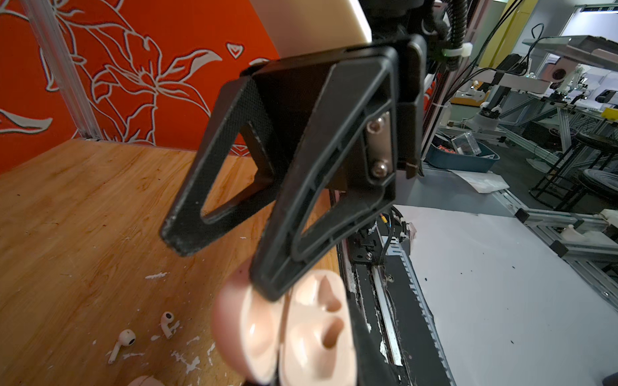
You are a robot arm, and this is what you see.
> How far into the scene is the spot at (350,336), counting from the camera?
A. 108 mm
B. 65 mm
B.
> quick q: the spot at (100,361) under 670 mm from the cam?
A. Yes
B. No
A.
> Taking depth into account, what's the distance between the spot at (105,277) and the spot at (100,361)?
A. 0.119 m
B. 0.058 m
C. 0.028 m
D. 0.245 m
A.
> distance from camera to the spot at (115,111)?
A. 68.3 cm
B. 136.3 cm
A.
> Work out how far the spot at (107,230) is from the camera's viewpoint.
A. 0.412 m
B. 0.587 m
A.
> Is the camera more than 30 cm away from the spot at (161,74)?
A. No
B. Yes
B.
